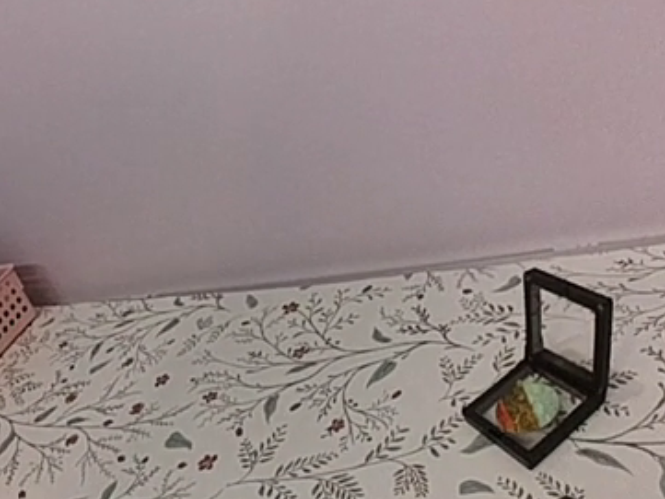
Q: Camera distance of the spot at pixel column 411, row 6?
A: The spot at pixel column 411, row 6 sits about 47.6 cm away.
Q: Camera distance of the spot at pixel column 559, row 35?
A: The spot at pixel column 559, row 35 sits about 45.2 cm away.
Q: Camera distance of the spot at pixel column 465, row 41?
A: The spot at pixel column 465, row 41 sits about 48.0 cm away.
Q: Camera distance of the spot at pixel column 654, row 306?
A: The spot at pixel column 654, row 306 sits about 43.6 cm away.
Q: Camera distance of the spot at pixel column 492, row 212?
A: The spot at pixel column 492, row 212 sits about 56.2 cm away.
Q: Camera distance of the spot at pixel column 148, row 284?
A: The spot at pixel column 148, row 284 sits about 77.3 cm away.
